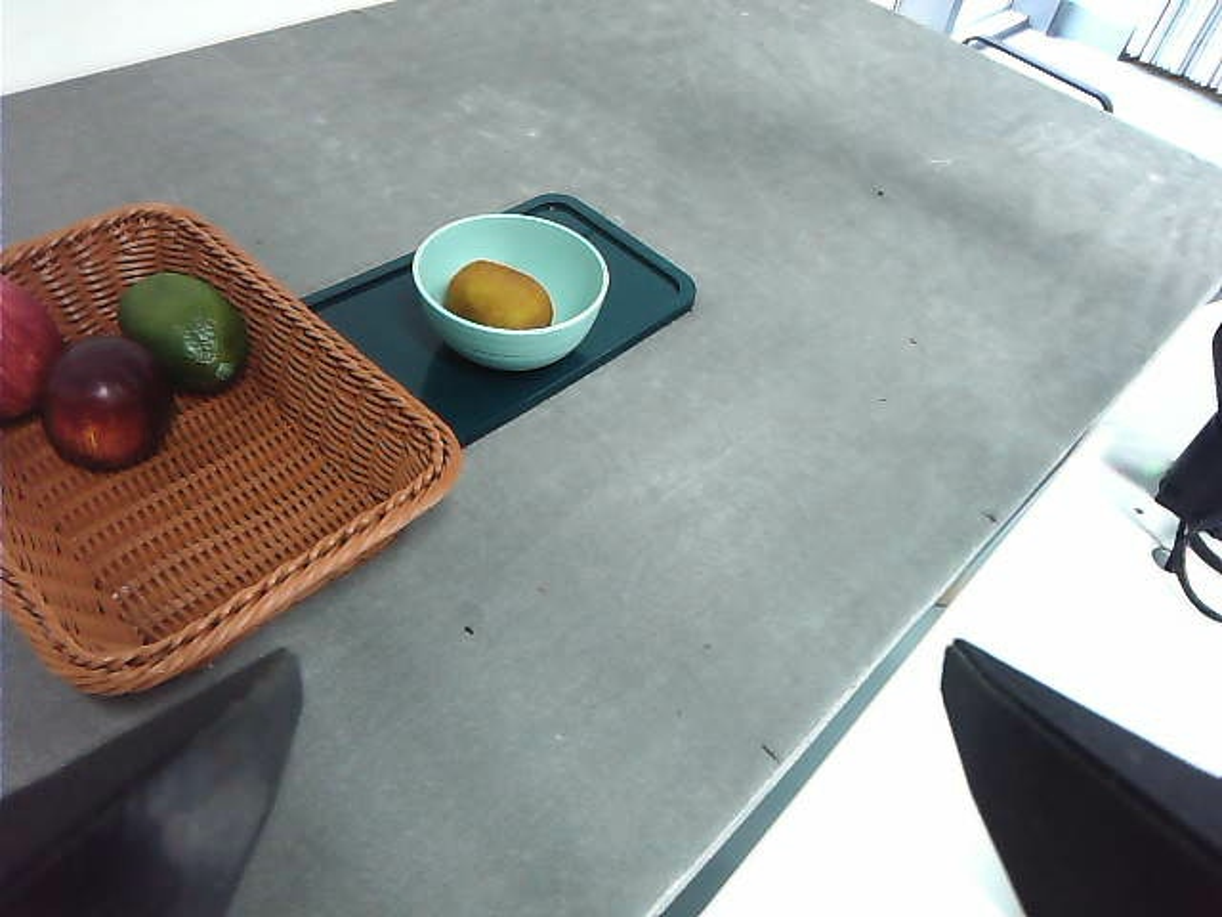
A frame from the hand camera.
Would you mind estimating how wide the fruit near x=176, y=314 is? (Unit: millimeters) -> 47 millimeters, roughly.
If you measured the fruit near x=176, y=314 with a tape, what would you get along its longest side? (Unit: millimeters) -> About 74 millimeters.
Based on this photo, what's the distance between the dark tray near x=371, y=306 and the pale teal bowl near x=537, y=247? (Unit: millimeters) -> About 119 millimeters.
